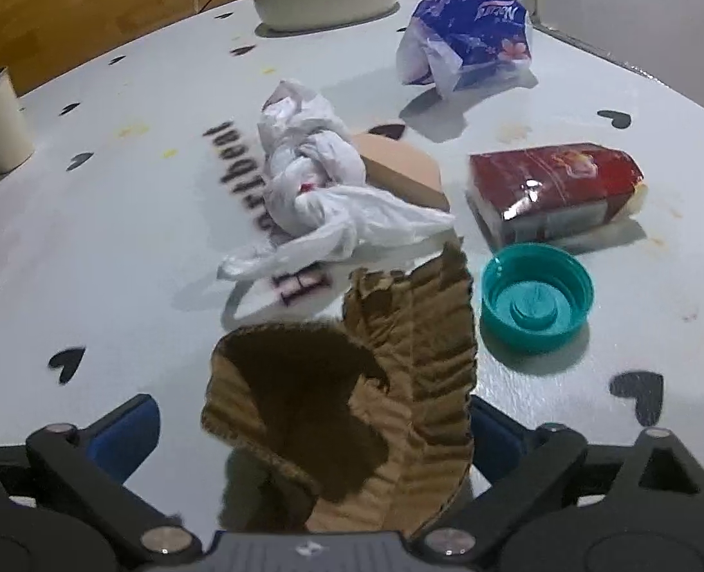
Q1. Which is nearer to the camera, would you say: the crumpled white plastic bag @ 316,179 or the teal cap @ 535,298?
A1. The teal cap.

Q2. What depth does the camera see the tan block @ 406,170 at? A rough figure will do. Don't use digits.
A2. Two hundred sixty-six millimetres.

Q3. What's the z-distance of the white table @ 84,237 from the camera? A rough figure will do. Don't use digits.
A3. Three hundred two millimetres.

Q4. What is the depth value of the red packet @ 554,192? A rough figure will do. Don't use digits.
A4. Two hundred eighteen millimetres.

